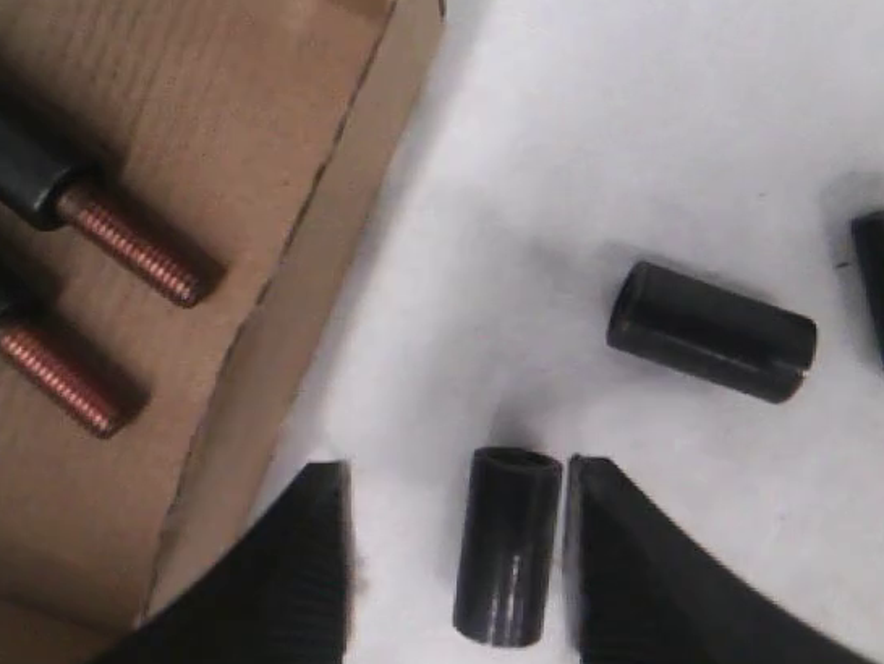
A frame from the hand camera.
Tell me how wide the black sleeve is. 1.7 cm.
Measure the black sleeve for me, longest side. 3.6 cm.
Kindly provide the distance between the black sleeve at (x=509, y=546) and the cardboard box at (x=279, y=295). 6.5 cm.
